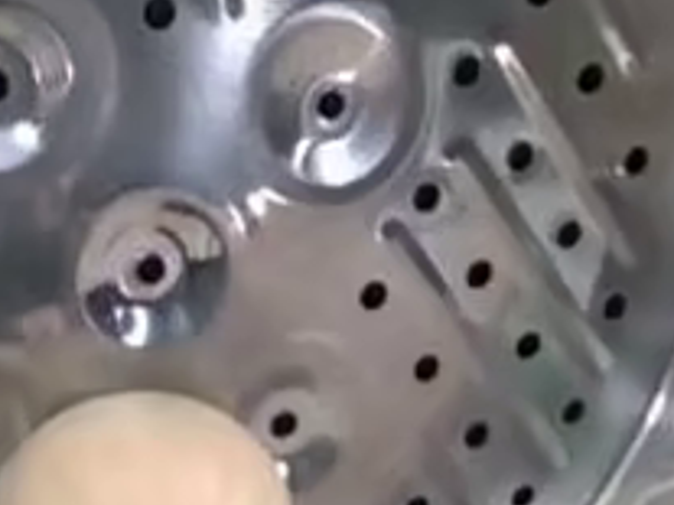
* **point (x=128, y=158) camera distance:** 8.6 inches
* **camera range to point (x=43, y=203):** 8.4 inches
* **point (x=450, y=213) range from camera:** 10.1 inches
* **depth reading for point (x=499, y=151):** 10.1 inches
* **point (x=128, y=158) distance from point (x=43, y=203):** 0.8 inches
